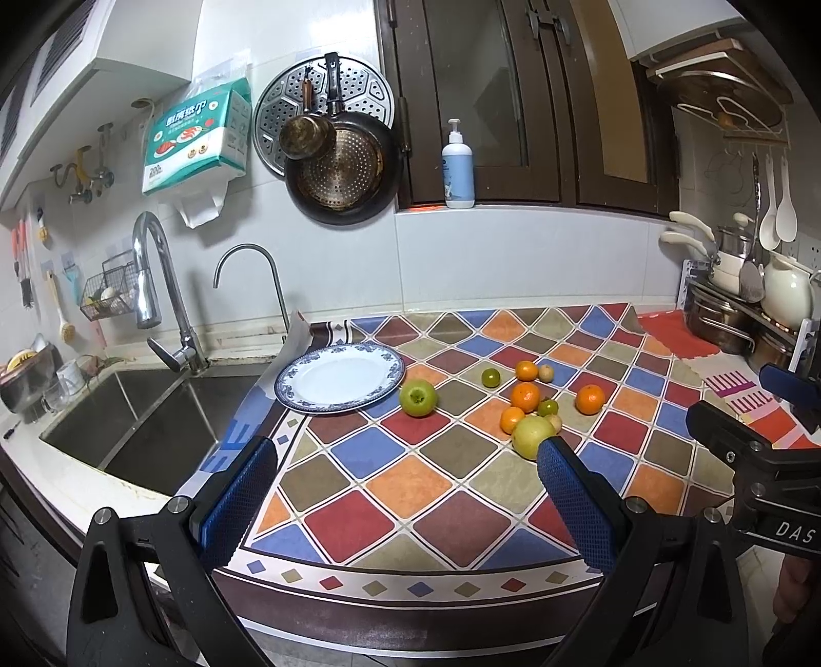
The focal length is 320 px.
Quick one: is the small fruit located at 417,394 under 4.7 in wide? Yes or no?
yes
distance camera the curved metal faucet located at 243,246
Round it.
18 in
How much distance separates the camera from the blue-and-white plate? Round it.
20 in
